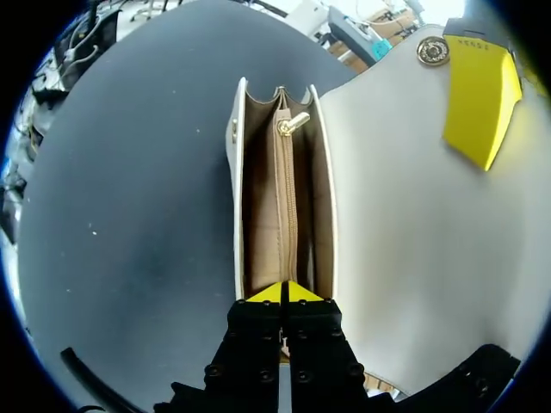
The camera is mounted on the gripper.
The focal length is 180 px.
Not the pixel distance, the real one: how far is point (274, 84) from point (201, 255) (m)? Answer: About 0.282 metres apart.
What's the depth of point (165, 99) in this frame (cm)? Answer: That's 15.5 centimetres.
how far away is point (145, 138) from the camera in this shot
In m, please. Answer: It's roughly 0.144 metres from the lens.
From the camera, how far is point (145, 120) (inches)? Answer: That's 5.6 inches.
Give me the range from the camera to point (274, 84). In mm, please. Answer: Approximately 251 millimetres.
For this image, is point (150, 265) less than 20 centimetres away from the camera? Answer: Yes.
